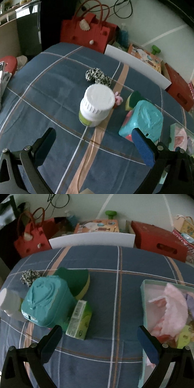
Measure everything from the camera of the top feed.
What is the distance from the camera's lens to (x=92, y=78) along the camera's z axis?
10.33 inches

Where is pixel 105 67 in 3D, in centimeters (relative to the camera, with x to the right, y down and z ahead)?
(3.6, -11.7, 34.9)

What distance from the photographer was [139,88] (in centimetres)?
33.4

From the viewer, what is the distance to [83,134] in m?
0.200

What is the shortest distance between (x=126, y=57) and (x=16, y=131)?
524mm

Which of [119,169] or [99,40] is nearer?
[119,169]

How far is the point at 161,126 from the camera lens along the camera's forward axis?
6.28 inches

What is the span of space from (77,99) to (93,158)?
157 mm

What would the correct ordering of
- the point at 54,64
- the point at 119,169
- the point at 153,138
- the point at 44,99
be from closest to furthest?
the point at 153,138 → the point at 119,169 → the point at 44,99 → the point at 54,64

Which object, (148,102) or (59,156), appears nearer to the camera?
(59,156)

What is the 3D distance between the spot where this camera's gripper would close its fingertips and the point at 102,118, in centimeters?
4.3

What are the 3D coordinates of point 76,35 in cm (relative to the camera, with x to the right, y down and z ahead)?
(-11.2, -35.2, 43.0)

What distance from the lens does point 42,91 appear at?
0.227 m

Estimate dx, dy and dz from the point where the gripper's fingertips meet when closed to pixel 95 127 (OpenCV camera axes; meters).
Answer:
(0.003, 0.033, 0.089)

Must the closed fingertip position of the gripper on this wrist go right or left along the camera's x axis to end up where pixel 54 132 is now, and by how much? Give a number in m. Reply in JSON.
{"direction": "left", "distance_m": 0.043}

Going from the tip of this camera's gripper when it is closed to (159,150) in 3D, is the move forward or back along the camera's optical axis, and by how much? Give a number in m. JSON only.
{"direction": "back", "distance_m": 0.071}

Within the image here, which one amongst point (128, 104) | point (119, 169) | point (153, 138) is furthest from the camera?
point (128, 104)

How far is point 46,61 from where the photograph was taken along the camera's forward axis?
29.4cm

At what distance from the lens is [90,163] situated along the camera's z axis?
166mm

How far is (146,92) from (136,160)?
0.255 meters

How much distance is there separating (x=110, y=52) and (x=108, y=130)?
15.13 inches

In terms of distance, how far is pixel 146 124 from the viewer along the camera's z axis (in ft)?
0.513

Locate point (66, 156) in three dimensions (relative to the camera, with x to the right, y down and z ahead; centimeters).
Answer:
(-6.7, 13.1, 16.1)

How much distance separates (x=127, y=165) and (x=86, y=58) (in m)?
0.395

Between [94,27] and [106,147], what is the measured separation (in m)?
0.513

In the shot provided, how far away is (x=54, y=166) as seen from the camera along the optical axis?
0.141m

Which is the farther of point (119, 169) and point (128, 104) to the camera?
point (128, 104)
